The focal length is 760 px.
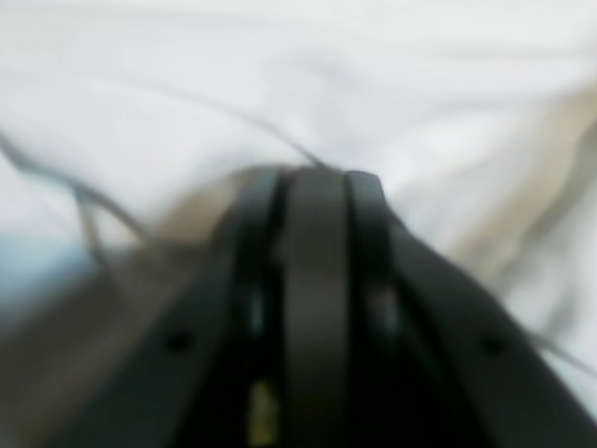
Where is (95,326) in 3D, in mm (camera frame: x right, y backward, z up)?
(-31, -115, -16)

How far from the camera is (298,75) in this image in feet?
0.41

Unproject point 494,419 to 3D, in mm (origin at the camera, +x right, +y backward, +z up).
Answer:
(18, -69, -18)

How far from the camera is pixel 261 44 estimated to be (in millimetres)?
122

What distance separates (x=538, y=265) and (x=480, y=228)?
1.2cm

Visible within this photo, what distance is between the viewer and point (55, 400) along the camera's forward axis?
0.12m

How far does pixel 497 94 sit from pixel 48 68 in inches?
2.87

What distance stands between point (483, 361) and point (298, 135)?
6.0 centimetres

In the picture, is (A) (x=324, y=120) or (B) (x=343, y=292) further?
(A) (x=324, y=120)

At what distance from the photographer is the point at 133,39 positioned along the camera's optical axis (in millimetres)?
118

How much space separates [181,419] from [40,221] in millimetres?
52

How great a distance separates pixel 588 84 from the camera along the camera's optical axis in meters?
0.14

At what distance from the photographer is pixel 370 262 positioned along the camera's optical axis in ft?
0.30

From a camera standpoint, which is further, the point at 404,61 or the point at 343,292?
the point at 404,61

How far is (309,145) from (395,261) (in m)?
0.04

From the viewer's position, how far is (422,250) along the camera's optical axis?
0.10m

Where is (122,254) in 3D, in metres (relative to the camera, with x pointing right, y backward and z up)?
(-0.027, -0.116, -0.005)

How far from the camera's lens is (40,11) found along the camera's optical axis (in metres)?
0.12

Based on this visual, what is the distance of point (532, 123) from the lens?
0.434 ft
